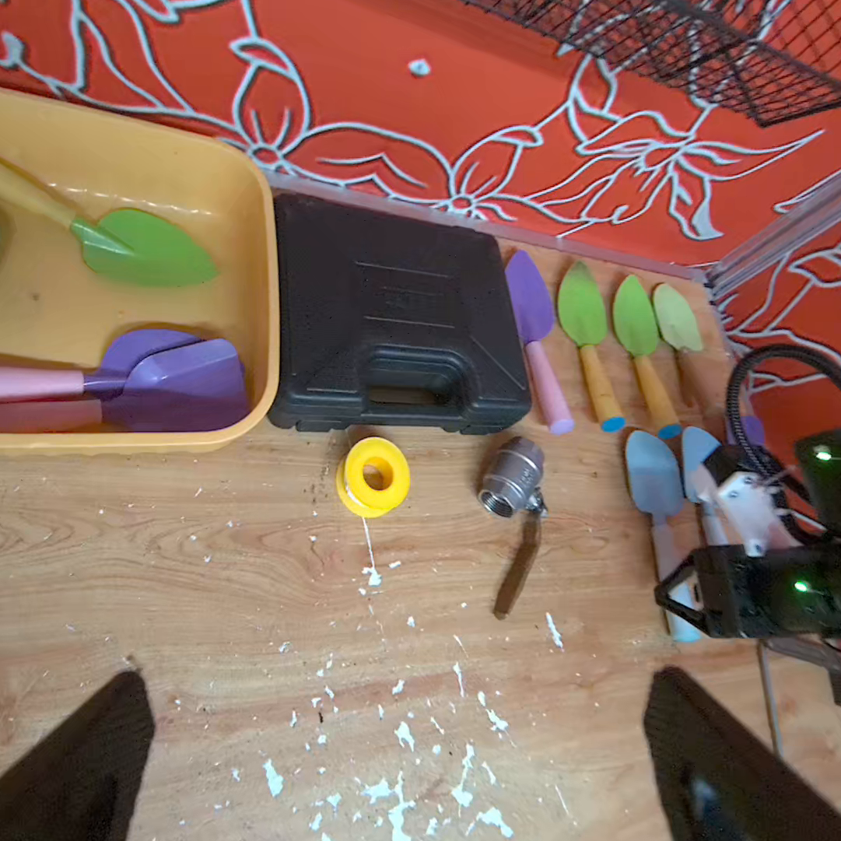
- distance from fingertips to the shovel seen at [134, 247]: 0.44 m
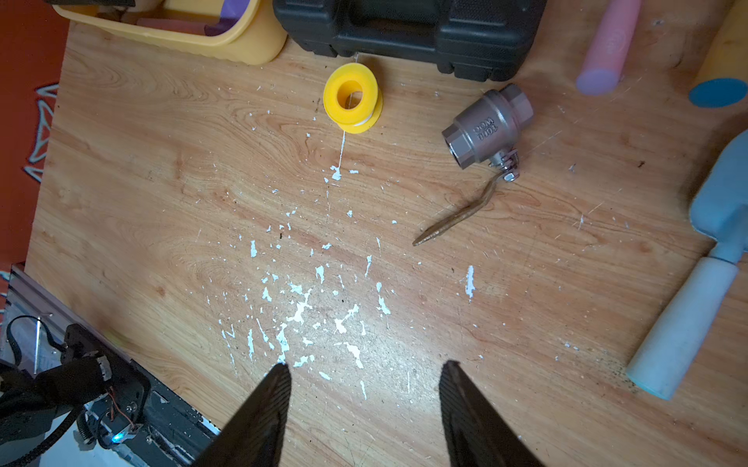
- distance from fingertips to the pink handle seen at [598, 78]: 0.25 m
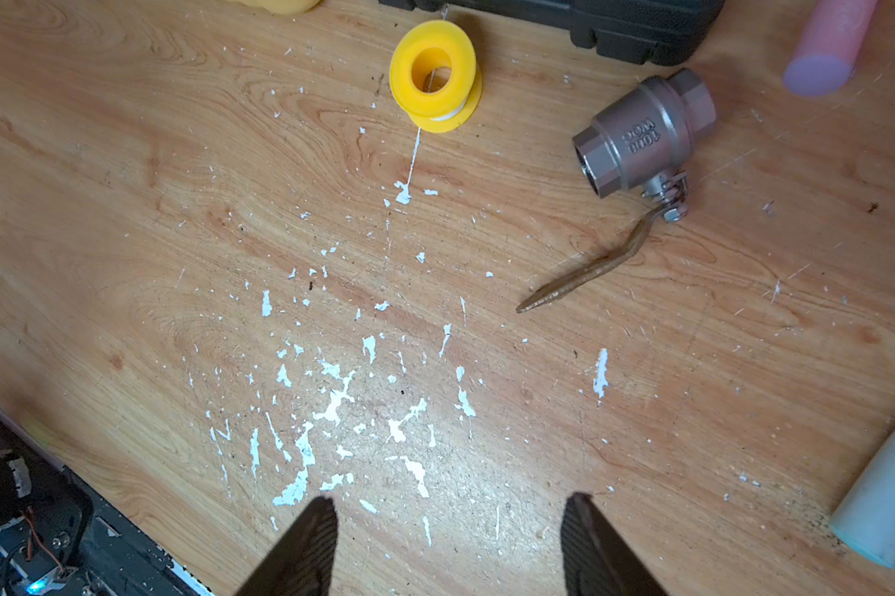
- distance from fingertips to the smooth pink handle seen at [821, 67]: 0.25 m
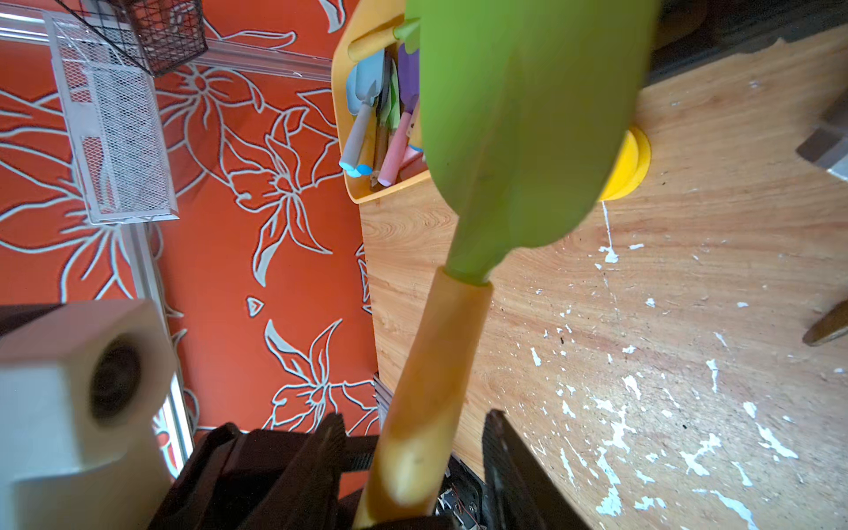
- distance from fingertips to the pink handle seen at [395, 151]: 0.38 m
